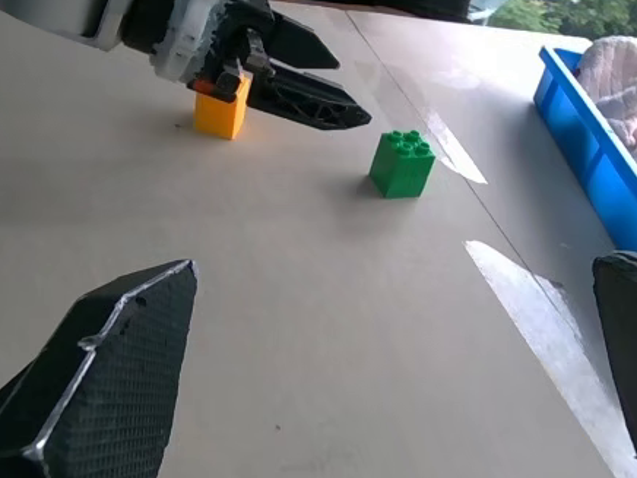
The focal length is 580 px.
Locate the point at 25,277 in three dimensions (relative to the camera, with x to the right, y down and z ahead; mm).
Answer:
(-147, 19, 296)

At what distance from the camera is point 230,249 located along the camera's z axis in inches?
13.42

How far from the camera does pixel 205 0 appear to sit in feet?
0.956

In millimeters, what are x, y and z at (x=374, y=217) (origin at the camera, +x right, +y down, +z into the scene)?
(39, -15, 395)

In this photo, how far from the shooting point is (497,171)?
18.66 inches

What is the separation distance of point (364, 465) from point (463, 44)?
1.773 feet

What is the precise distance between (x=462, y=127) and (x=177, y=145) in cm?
25.8

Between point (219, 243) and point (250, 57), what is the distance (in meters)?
0.108

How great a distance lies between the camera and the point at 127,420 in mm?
75

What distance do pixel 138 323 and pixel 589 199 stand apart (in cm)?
47.1

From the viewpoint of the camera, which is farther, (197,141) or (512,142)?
(512,142)

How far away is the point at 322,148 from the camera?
439mm

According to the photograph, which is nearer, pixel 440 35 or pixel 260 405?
pixel 260 405

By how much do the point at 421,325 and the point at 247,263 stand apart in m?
0.106

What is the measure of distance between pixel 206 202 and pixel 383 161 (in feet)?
0.421

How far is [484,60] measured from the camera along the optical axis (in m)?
0.643

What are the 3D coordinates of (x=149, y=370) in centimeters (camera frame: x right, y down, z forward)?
(-2.3, 1.8, 8.2)

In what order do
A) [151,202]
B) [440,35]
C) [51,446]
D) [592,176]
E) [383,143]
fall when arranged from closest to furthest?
[51,446], [151,202], [383,143], [592,176], [440,35]

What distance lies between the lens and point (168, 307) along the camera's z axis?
0.090 meters

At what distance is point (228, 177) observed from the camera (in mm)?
389

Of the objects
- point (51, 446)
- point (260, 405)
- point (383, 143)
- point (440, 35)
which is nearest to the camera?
point (51, 446)

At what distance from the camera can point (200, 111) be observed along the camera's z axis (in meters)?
0.413

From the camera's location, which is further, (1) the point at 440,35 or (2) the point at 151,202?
(1) the point at 440,35
